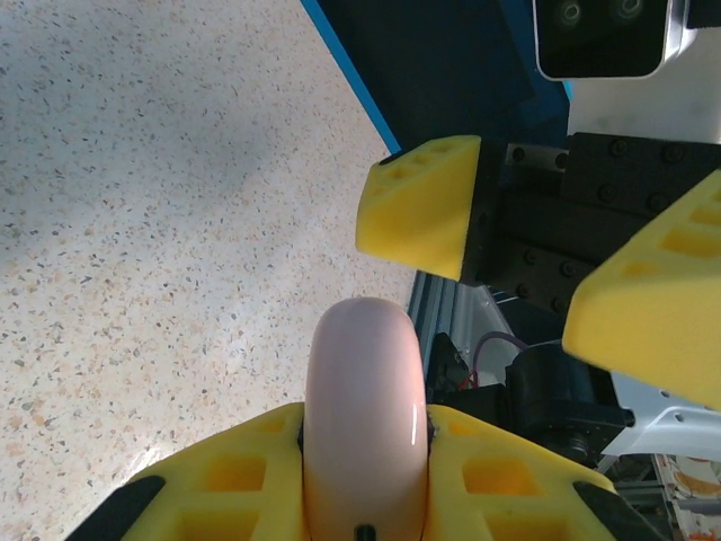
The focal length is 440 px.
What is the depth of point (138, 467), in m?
0.181
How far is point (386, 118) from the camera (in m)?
0.568
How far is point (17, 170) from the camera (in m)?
0.178
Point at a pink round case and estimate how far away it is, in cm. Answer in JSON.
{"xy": [366, 395], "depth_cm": 6.6}
